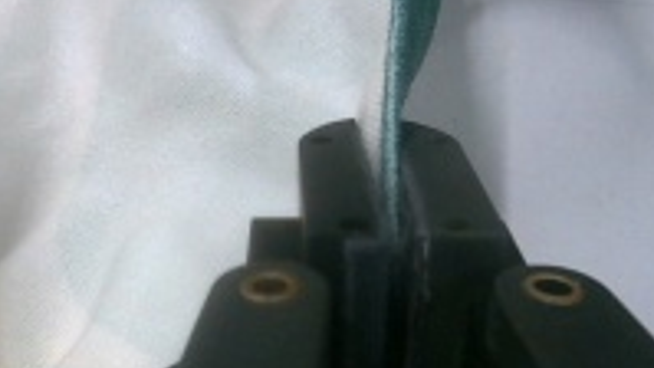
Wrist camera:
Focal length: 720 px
(1) I want to know how far the spot at pixel (501, 93) is from the camera. Give it in mm. Roughly is fine.
Solution: 203 mm
(2) What's the camera's distance to the spot at pixel (290, 208)? Give it in mm. Roughly is fine.
Solution: 153 mm
(3) Is the spot at pixel (504, 44) or is the spot at pixel (583, 330) the farther one from the camera?
Solution: the spot at pixel (504, 44)
(4) Less than 140 mm between the lens and the spot at pixel (336, 307)? (Y/N)
Solution: Y
(5) Camera-to-spot at pixel (34, 185) range? Give it in mm. Roughly is fine.
Solution: 165 mm
(6) I want to know how far the spot at pixel (468, 267) is from the camera. Give it in mm. Roughly is fine.
Solution: 83 mm
